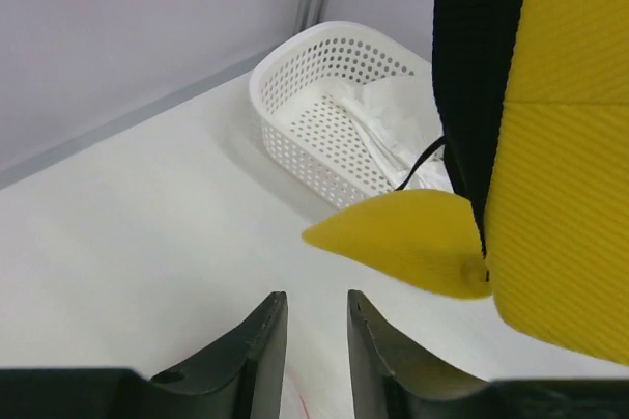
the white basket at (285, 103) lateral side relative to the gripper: left
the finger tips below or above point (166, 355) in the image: above
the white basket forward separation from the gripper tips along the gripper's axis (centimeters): 41.1
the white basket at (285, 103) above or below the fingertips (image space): above
